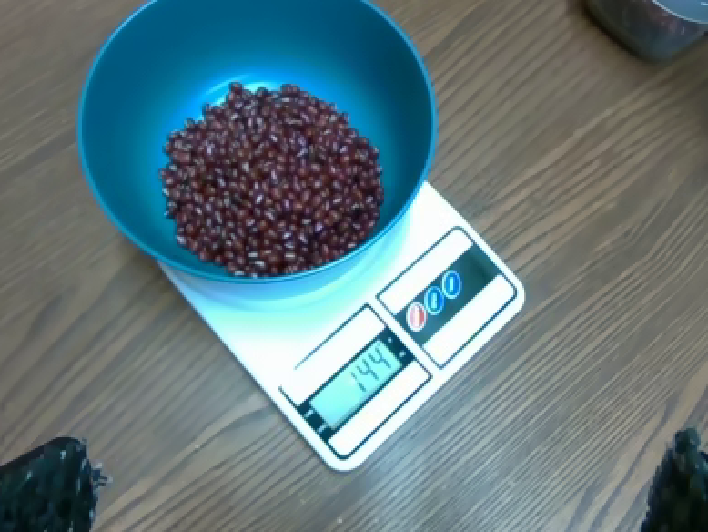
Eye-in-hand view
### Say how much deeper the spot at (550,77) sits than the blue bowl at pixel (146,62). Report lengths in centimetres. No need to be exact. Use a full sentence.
Subtracting the depth of the blue bowl at pixel (146,62) from that of the spot at (550,77) gives 10 centimetres.

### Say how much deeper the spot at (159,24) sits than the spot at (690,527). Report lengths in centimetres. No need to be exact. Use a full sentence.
Subtracting the depth of the spot at (690,527) from that of the spot at (159,24) gives 22 centimetres.

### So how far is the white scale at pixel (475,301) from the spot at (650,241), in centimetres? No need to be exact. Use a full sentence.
The straight-line distance between the white scale at pixel (475,301) and the spot at (650,241) is 13 centimetres.

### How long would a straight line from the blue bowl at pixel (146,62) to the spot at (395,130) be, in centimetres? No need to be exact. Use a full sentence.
distance from the blue bowl at pixel (146,62) to the spot at (395,130) is roughly 14 centimetres

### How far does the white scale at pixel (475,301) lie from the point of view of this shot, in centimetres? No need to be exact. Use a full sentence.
The estimated depth of the white scale at pixel (475,301) from the camera is 34 centimetres.

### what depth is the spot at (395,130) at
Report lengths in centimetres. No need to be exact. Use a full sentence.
The spot at (395,130) has a depth from the camera of 33 centimetres.

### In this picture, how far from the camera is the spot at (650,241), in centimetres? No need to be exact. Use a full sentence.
The distance from the camera to the spot at (650,241) comes out to 38 centimetres.

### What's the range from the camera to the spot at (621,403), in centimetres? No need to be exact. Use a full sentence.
Seen from the camera, the spot at (621,403) lies at a depth of 34 centimetres.

